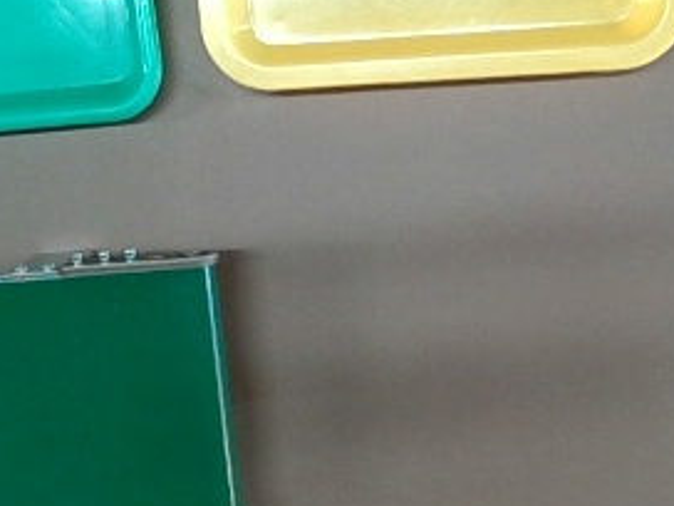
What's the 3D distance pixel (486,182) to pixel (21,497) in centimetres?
Roughly 31.8 cm

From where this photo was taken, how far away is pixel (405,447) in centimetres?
Roughly 59.1 cm

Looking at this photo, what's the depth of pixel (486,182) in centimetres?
Roughly 55.8 cm

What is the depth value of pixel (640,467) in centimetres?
Roughly 58.4 cm

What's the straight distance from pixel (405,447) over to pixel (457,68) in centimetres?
Roughly 23.2 cm

